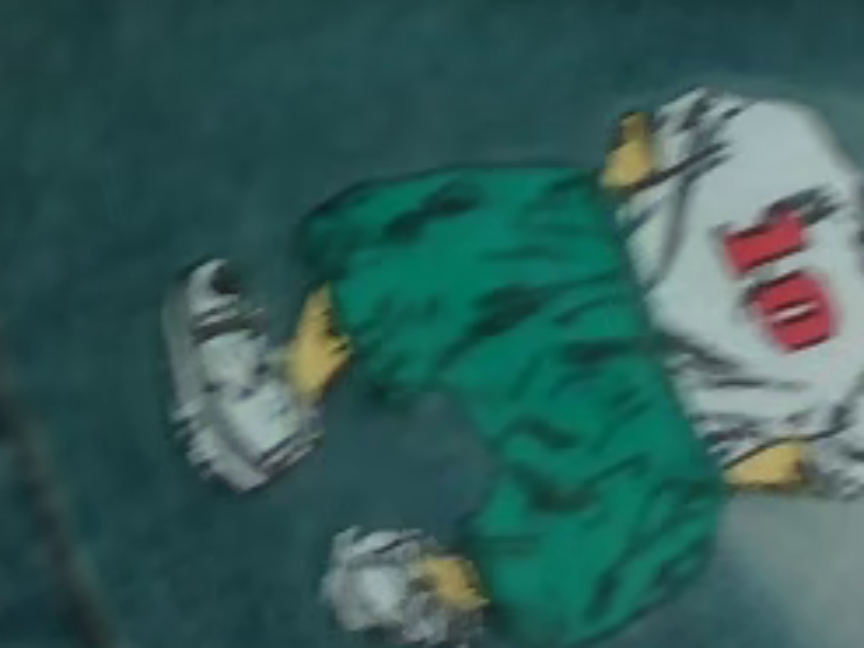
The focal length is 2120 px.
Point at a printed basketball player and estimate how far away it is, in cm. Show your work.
Location: (659, 334)
Edge pixels: (500, 168), (696, 571)
Span in the image = sqrt((696 - 500)^2 + (571 - 168)^2) = 448 px
Real span ≈ 5.5 cm
Distance from the camera = focal length * real span / span in the image = 2120 * 5.5 / 448 = 26.0 cm
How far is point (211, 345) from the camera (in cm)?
22.4
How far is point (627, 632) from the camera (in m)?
0.25
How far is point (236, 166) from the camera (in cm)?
23.4
